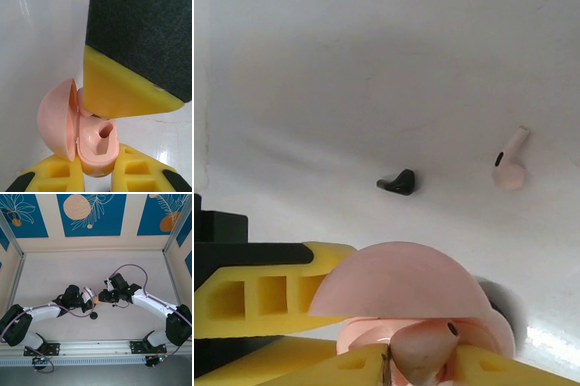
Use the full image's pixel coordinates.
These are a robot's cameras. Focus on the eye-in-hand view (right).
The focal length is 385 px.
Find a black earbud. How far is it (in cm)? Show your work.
Pixel: (398, 182)
Opposite edges: (386, 190), (416, 178)
Size in the image = sqrt((416 - 386)^2 + (190 - 178)^2) = 32 px
Actual size ≈ 2.1 cm
Depth = focal length * actual size / size in the image = 385 * 2.1 / 32 = 25.3 cm
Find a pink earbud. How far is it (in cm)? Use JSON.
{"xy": [422, 356], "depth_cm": 8.3}
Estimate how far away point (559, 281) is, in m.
0.196
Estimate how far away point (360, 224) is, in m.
0.278
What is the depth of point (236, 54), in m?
0.355
